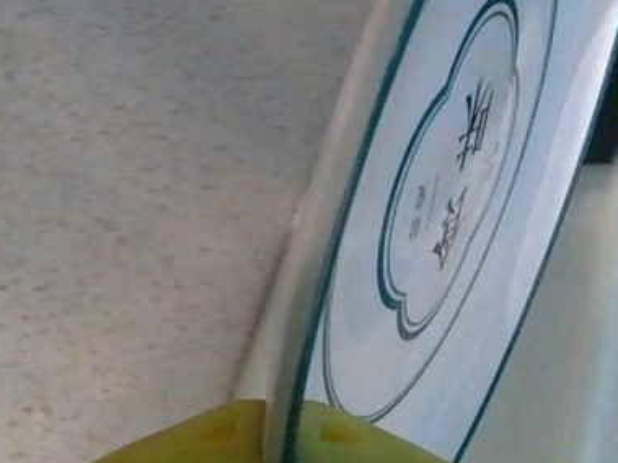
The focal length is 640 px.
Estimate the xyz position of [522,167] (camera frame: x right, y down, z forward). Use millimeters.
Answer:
(57, -17, 173)

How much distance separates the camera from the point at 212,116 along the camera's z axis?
12.17 inches

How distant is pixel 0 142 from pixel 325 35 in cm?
20.9

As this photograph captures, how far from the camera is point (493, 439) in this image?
0.248 meters

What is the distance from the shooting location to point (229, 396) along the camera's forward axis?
13.41 inches

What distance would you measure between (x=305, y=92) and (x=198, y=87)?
0.083 meters

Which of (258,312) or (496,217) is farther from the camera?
(258,312)

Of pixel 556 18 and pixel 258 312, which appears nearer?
pixel 556 18

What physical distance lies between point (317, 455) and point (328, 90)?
32.6 centimetres

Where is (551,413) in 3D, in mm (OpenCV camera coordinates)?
(86, 65, 235)

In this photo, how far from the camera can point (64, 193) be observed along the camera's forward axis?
9.85 inches

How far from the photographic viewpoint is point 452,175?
13.4cm

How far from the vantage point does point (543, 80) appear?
16.0cm

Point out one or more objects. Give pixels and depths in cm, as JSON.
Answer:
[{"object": "green-lined plate", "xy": [462, 173], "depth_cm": 13.9}]

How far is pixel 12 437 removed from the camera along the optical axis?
244 millimetres

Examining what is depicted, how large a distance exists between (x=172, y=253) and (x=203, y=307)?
3.6 cm

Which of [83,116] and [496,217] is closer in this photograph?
[496,217]

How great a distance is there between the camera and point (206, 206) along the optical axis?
31.3cm
